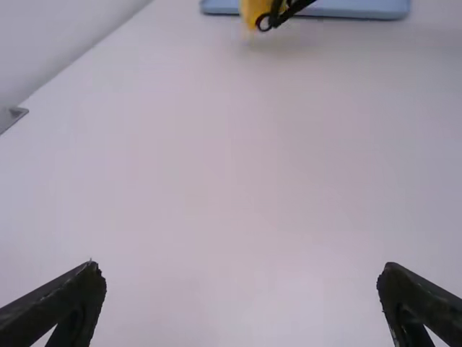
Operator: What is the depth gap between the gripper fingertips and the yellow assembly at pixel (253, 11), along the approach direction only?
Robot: Around 15.0 inches forward.
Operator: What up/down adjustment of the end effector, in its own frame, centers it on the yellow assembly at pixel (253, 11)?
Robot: You'd move 4.2 inches up.
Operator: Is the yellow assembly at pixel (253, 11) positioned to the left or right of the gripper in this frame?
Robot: I'd say right.
